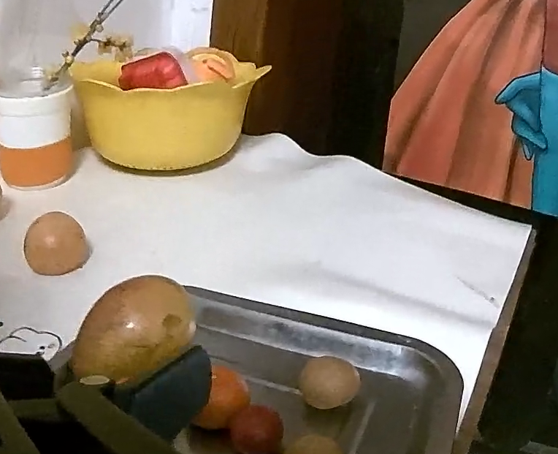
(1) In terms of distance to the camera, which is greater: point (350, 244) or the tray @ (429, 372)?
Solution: point (350, 244)
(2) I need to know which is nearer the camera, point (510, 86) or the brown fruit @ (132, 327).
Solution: the brown fruit @ (132, 327)
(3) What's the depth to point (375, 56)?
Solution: 793 millimeters
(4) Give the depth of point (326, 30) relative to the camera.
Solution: 765 millimeters
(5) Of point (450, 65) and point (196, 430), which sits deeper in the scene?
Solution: point (450, 65)
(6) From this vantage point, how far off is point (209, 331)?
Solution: 323 millimeters
